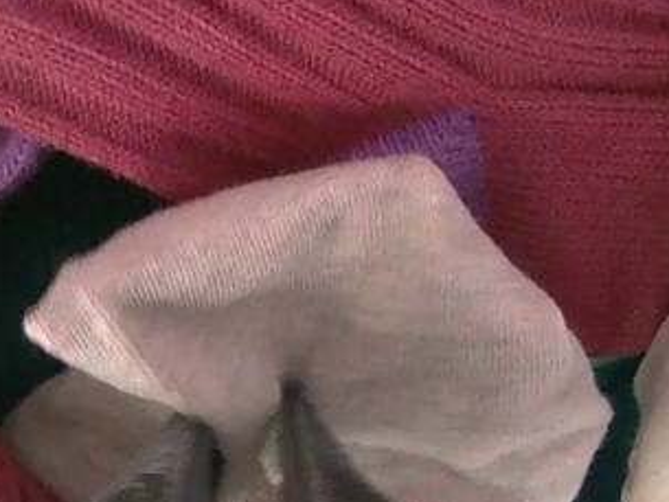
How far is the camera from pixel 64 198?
0.134 metres

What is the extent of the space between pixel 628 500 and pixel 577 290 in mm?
33

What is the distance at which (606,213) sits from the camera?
140 mm

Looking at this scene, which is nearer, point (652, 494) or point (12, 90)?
point (12, 90)

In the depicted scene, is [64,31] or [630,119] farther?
[630,119]

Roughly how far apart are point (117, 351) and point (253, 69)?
0.040 meters

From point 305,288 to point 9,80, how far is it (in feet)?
0.149

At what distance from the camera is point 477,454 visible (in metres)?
0.134

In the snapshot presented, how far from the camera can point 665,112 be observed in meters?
0.136

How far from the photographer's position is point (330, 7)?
0.121 meters

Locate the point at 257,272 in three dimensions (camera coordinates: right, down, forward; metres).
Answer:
(-0.010, 0.003, 0.120)

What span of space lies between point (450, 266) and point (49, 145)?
5.6cm

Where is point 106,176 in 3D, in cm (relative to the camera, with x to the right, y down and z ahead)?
(-3.2, -1.0, 13.2)

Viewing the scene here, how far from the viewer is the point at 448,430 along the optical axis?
133 mm

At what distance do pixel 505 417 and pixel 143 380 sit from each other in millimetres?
50

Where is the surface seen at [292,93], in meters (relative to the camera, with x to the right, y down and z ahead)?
(-0.006, -0.020, 0.125)

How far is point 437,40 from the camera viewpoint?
12.6 centimetres

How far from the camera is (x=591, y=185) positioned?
0.452 feet

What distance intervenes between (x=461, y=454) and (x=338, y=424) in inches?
0.71

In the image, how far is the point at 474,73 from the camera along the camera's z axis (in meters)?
0.129
